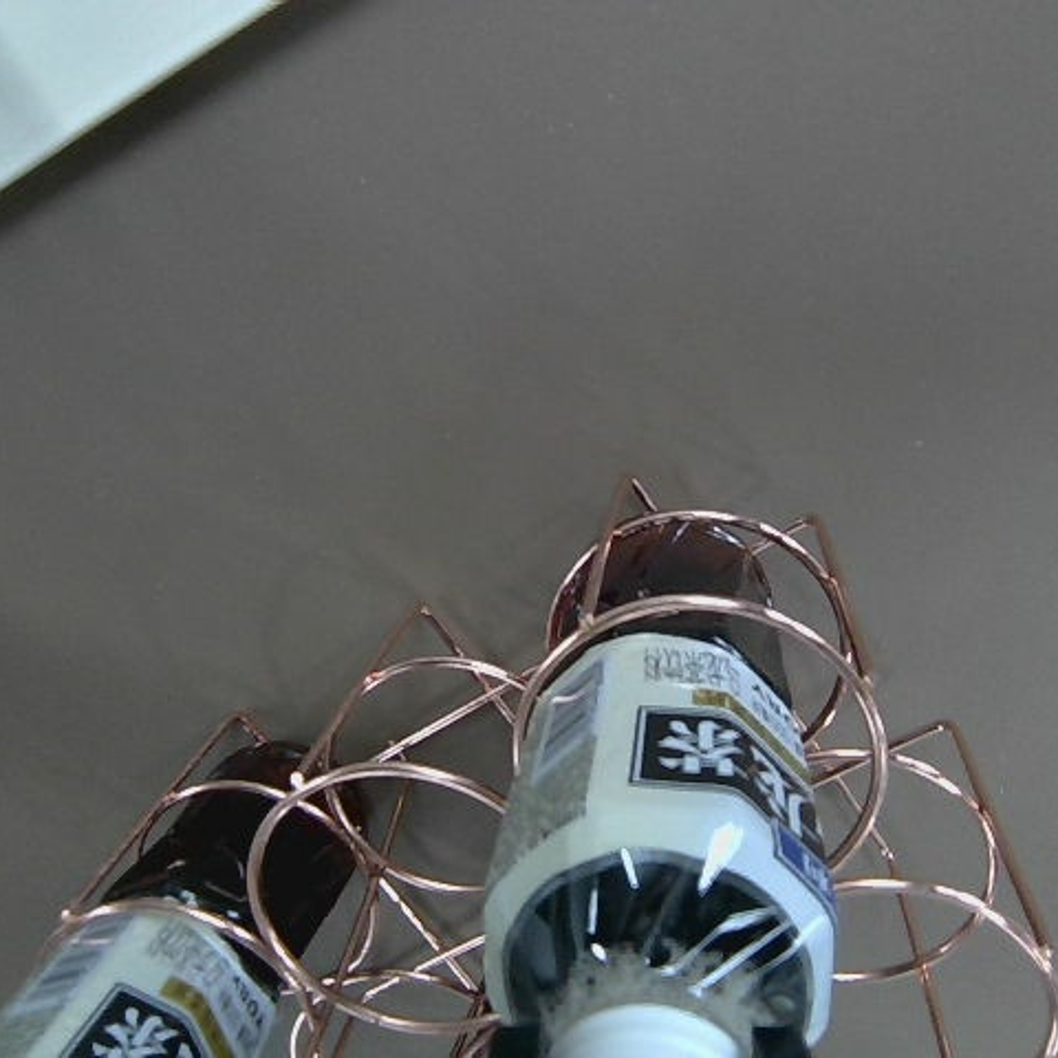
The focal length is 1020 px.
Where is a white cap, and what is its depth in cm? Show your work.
Pixel: (640, 1026)
Edge pixels: (567, 1030), (721, 1030)
Size in pixels = 721 - 567 = 154 px
Real size ~ 2.3 cm
Distance from the camera = focal length * real size / size in pixels = 1020 * 2.3 / 154 = 15.2 cm
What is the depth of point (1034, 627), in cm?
36.0
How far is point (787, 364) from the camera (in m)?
0.330
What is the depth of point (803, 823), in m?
0.192
